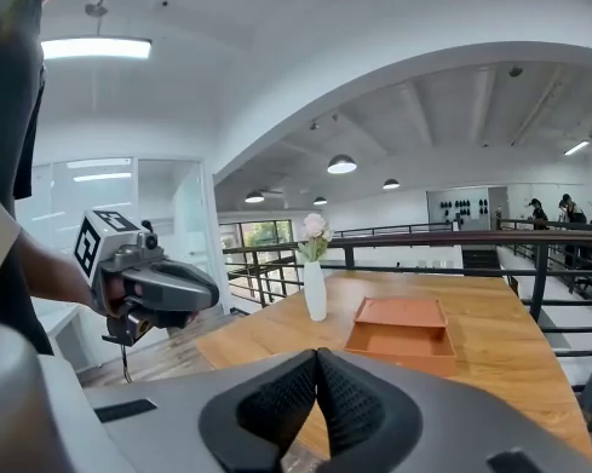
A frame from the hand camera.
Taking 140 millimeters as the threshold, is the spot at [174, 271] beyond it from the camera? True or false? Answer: True
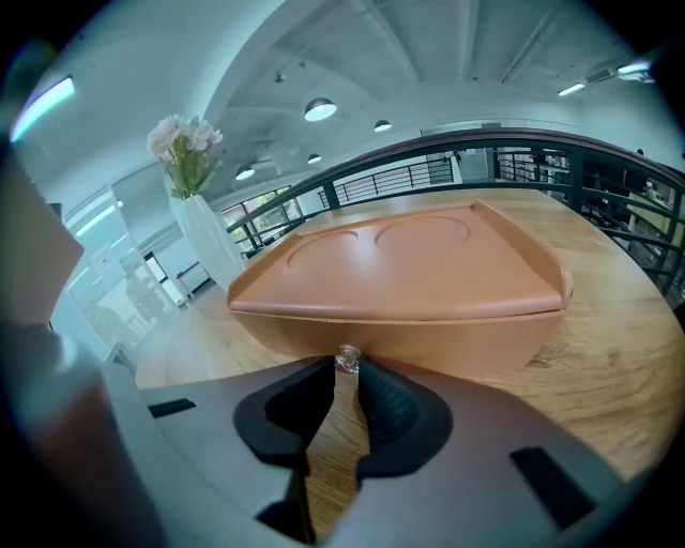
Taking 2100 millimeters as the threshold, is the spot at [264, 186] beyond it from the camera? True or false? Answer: True
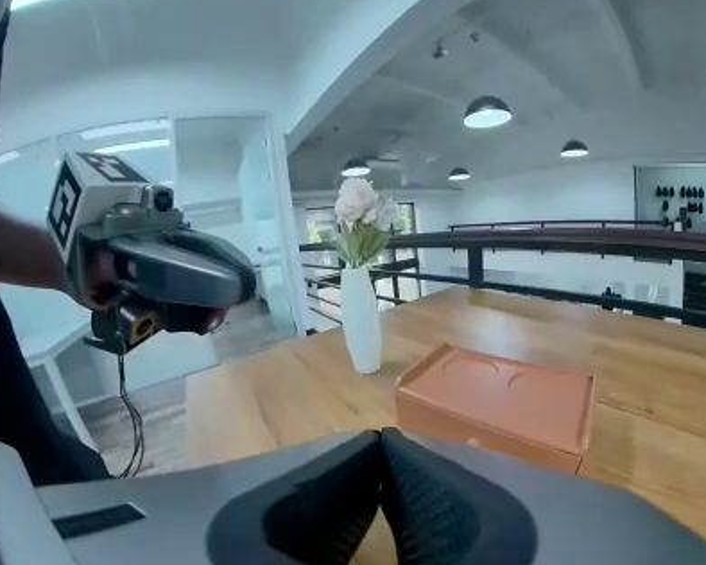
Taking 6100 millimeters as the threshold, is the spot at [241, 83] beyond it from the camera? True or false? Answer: False
